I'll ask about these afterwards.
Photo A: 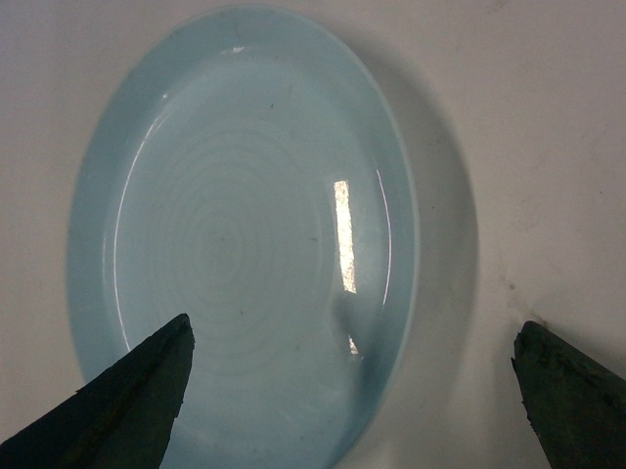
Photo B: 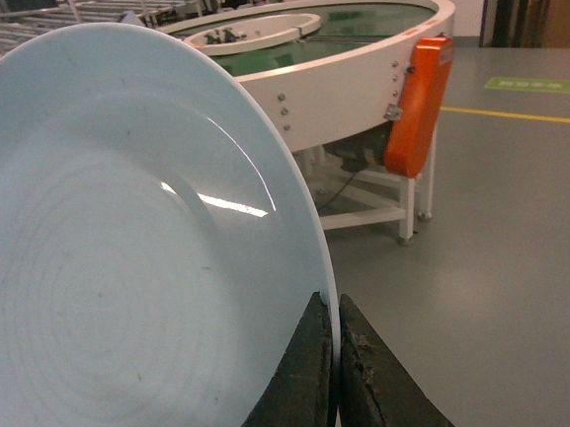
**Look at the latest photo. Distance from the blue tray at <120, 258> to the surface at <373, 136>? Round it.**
~124cm.

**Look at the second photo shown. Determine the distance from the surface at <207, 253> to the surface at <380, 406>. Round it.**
~7cm.

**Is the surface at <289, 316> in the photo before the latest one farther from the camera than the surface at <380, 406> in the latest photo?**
Yes.

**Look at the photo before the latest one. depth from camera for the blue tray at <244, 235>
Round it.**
~16cm.

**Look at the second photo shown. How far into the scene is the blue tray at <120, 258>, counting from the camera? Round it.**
~14cm.

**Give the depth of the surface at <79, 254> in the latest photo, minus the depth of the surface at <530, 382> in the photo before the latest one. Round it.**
5cm.

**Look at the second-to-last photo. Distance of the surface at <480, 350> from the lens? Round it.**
~11cm.

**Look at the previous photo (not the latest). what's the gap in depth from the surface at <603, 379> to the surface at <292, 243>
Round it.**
~7cm.

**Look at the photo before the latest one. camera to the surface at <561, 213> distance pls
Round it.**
~10cm.

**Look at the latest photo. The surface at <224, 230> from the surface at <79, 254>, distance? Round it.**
~6cm.

